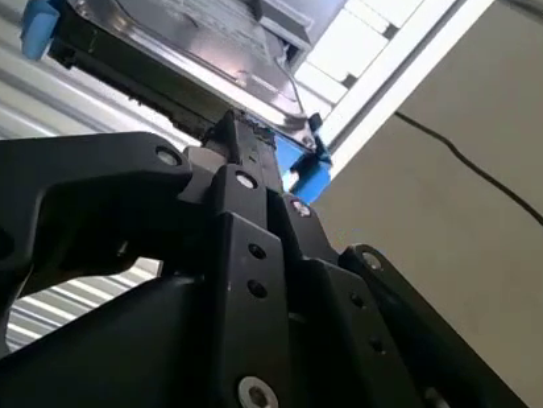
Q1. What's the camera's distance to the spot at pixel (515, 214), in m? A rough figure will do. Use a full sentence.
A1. The spot at pixel (515, 214) lies at roughly 1.5 m from the camera.

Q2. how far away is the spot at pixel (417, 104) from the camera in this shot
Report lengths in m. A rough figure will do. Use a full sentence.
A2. The spot at pixel (417, 104) lies at roughly 1.3 m from the camera.

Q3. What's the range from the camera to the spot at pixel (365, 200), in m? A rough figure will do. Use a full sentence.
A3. The range from the camera to the spot at pixel (365, 200) is 1.4 m.

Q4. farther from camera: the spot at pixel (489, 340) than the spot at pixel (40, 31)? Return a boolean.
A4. true

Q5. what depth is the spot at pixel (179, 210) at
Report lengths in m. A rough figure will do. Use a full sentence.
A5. The camera is separated from the spot at pixel (179, 210) by 0.1 m.

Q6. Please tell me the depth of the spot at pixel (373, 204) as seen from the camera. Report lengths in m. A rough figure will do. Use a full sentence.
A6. From the viewpoint of this photo, the spot at pixel (373, 204) is 1.4 m away.

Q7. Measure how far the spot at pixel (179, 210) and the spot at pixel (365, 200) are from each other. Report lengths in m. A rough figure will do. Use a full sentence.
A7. The segment joining the spot at pixel (179, 210) and the spot at pixel (365, 200) has a length of 1.3 m.

